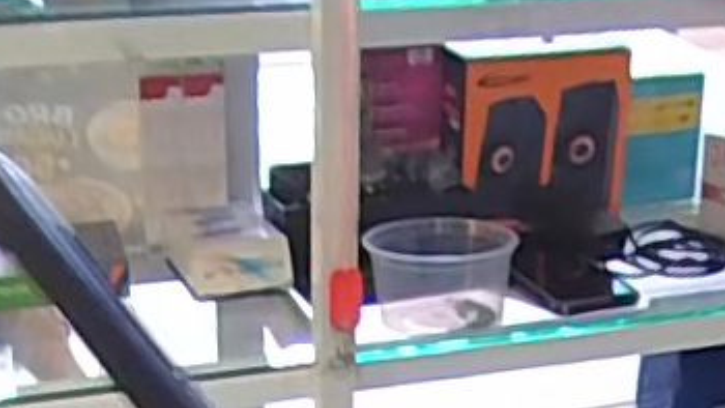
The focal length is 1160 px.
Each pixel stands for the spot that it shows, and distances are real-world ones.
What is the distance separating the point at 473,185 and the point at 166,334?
39.2 centimetres

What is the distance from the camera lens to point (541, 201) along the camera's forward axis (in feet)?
3.60

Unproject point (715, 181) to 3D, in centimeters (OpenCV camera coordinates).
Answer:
(32.1, -2.1, 106.4)

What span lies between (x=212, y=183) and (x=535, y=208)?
0.998 feet

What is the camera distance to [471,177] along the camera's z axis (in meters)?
1.04

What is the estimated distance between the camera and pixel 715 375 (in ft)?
4.22

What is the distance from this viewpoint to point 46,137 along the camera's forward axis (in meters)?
1.00

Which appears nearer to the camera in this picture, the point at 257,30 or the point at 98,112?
the point at 257,30

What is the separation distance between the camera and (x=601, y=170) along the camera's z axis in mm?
1100

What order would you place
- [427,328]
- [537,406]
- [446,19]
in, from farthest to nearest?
[537,406] → [427,328] → [446,19]

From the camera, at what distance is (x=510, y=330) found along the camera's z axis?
0.86 metres

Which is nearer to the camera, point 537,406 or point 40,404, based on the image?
point 40,404

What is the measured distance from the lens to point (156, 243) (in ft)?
3.41

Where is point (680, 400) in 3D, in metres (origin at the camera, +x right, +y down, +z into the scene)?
(0.351, 0.217, 1.293)

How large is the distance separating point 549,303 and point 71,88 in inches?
16.79

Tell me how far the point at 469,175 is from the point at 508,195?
6.0 cm

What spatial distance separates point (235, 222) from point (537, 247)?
27.1cm

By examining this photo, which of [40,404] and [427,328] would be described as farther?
[427,328]

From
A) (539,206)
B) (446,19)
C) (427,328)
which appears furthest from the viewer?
(539,206)

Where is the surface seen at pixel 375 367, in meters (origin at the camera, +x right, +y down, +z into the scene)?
(0.009, 0.116, 0.825)

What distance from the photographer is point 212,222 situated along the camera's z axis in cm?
96.2

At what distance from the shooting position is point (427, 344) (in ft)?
2.77

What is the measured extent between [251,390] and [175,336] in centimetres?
47.5
